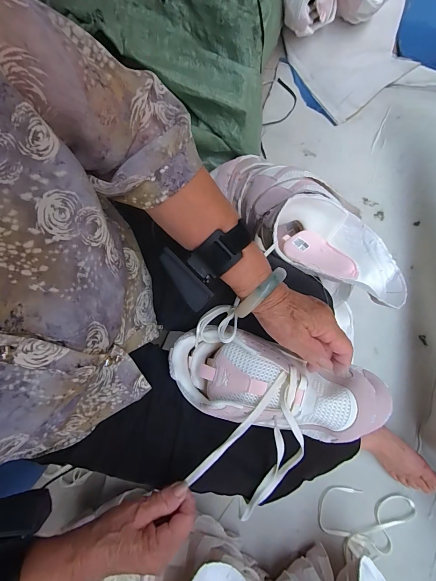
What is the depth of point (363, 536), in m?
0.624
